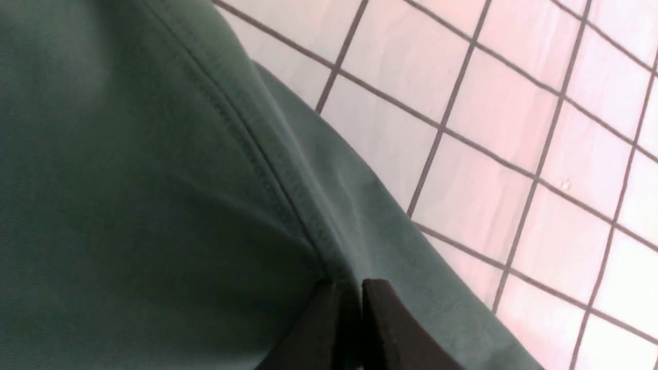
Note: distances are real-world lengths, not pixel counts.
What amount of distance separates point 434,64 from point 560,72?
8.2cm

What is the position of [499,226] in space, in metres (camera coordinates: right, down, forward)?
(0.087, 0.018, 0.254)

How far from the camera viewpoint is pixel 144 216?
14.5 centimetres

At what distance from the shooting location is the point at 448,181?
0.794 ft

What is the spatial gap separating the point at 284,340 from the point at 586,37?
0.27 metres

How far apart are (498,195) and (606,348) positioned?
0.397 ft

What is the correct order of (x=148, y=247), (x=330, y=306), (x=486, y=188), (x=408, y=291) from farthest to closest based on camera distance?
(x=486, y=188)
(x=408, y=291)
(x=148, y=247)
(x=330, y=306)

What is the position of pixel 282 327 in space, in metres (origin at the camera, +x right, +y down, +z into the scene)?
(-0.017, 0.042, 0.145)

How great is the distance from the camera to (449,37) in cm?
24.1

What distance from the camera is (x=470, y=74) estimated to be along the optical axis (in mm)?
246

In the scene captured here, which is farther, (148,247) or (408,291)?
(408,291)

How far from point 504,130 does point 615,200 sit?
0.296 feet

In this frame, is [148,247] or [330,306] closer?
[330,306]

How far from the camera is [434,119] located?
239mm

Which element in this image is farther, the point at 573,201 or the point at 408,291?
the point at 573,201

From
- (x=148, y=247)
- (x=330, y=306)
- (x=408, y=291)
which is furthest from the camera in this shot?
(x=408, y=291)

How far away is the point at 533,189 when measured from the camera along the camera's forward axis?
0.26 metres

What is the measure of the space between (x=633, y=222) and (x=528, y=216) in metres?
0.08

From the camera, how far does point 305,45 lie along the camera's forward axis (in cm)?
21.4

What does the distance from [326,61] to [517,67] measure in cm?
11.1

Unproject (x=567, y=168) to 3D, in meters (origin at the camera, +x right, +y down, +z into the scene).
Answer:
(0.131, -0.014, 0.269)

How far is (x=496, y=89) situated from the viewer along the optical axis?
0.828ft

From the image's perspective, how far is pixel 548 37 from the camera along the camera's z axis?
264 mm
